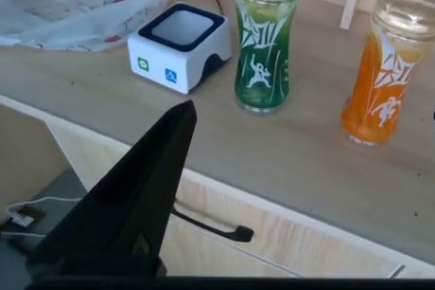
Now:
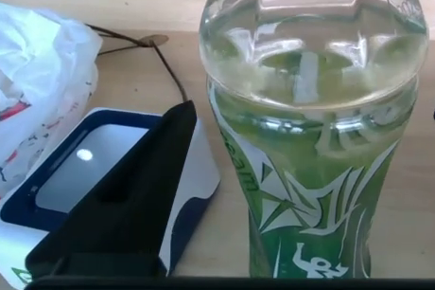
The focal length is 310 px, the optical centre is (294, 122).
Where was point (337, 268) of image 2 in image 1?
[265, 70]
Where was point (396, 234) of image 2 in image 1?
[310, 98]
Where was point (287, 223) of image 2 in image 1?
[250, 42]
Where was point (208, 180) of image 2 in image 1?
[225, 52]
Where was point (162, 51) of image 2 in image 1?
out of view
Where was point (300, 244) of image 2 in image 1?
[253, 55]
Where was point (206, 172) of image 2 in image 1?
[225, 46]
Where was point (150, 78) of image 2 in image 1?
out of view
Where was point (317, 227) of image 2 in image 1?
[258, 44]
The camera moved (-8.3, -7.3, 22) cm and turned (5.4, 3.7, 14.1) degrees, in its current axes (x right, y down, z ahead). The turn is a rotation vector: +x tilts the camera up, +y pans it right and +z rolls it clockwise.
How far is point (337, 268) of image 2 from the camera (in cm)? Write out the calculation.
In image 1: (265, 70)
Lens distortion: small
With the camera's turn undone = (265, 70) rotated by (-5.4, -3.7, -14.1) degrees = (237, 110)
Disparity in y = 110 − 268 = -158 px
Pixels from centre = 110 − 122 = -12 px
Depth = (focal length × move down − pixels from centre × move ahead) / disparity = (310 × (-7.3) − (-12) × 22) / (-158) = (-2263 − (-264)) / (-158) = -1999 / (-158) = 12.7 cm
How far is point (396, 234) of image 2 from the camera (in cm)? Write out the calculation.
In image 1: (310, 98)
Lens distortion: small
With the camera's turn undone = (310, 98) rotated by (-5.4, -3.7, -14.1) degrees = (287, 126)
Disparity in x = 287 − 396 = -109 px
Pixels from centre = 287 − 294 = -7 px
Depth = (focal length × move right − pixels from centre × move ahead) / disparity = (310 × (-8.3) − (-7) × 22) / (-109) = (-2573 − (-154)) / (-109) = -2419 / (-109) = 22.2 cm
